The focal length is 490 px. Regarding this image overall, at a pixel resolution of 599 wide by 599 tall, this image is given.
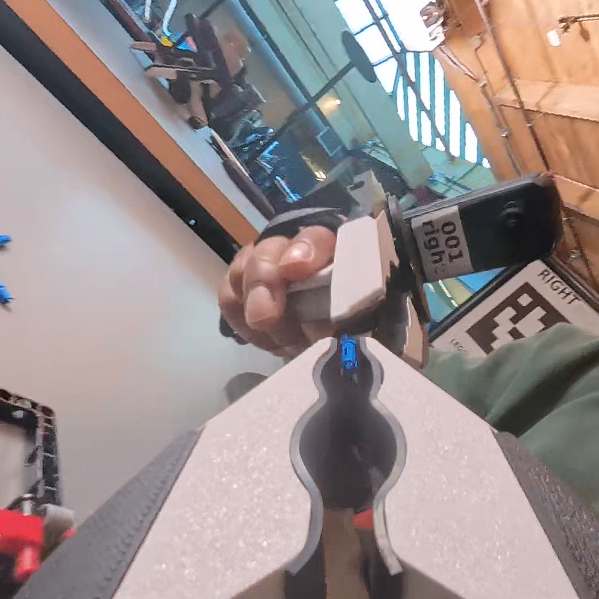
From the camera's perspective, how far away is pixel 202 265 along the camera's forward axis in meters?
0.620

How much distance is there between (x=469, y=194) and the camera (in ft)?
0.915

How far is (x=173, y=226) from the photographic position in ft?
2.059

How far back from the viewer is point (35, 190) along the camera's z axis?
15.10 inches

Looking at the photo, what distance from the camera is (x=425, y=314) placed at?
271mm

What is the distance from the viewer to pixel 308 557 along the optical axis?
0.065m

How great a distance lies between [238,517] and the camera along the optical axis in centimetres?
7.4

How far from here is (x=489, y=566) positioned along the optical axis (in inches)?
2.42

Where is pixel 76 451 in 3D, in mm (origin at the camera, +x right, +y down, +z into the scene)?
(-92, 66, 207)

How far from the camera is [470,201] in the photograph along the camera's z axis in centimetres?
27.5
